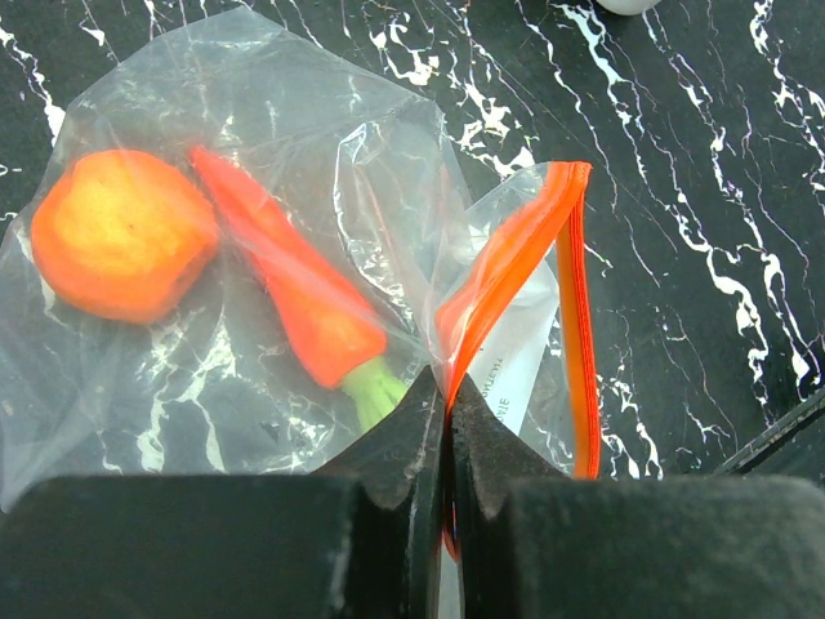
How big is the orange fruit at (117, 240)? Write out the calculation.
True size ≈ 7.9 cm
Edge pixels: (68, 304), (174, 169)
Size in pixels = √((174 - 68)² + (304 - 169)²) = 172 px
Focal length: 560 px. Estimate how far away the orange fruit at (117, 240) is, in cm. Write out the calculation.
Distance from the camera = focal length · true size / size in pixels = 560 · 7.9 / 172 = 25.7 cm
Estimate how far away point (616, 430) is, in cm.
35.3
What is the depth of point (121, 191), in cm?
24.6
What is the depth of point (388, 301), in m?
0.293
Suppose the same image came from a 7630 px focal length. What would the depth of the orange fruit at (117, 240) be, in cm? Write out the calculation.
Distance from the camera = focal length · true size / size in pixels = 7630 · 7.9 / 172 = 350.4 cm
